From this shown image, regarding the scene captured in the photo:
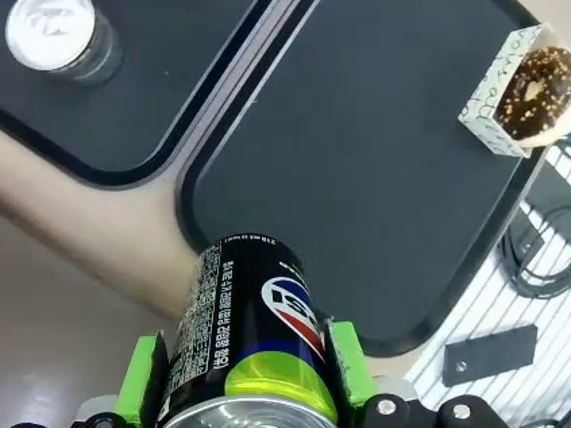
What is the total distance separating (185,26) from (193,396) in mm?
318

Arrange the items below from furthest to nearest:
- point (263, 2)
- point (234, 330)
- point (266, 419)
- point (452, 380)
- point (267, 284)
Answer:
point (452, 380) → point (263, 2) → point (267, 284) → point (234, 330) → point (266, 419)

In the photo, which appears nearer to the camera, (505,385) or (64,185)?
(64,185)

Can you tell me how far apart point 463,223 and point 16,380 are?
43.1 cm

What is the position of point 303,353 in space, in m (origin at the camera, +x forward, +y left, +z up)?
(0.123, -0.005, -0.036)

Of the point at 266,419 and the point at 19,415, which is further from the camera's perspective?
the point at 19,415

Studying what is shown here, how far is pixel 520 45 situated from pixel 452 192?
14.3 centimetres

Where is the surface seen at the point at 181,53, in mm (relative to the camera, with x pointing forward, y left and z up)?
(359, 79, 125)

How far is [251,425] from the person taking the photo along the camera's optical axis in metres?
0.103

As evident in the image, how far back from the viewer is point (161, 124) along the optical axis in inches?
14.43

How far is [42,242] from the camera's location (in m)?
0.364

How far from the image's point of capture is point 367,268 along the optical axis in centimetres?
41.5

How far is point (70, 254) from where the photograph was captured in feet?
1.223

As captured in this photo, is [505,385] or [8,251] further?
[505,385]

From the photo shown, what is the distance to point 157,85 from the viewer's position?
36.1 centimetres

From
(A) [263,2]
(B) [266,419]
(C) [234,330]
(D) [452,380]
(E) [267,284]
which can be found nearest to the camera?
(B) [266,419]

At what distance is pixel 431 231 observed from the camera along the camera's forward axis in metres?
0.419

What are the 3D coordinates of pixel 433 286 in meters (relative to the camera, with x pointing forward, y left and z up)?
(0.430, -0.136, -0.066)

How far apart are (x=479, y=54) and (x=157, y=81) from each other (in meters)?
0.279

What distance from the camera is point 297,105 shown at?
15.00 inches

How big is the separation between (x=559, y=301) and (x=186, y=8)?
25.03 inches

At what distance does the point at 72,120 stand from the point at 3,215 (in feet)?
0.327

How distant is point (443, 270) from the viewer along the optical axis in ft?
1.407
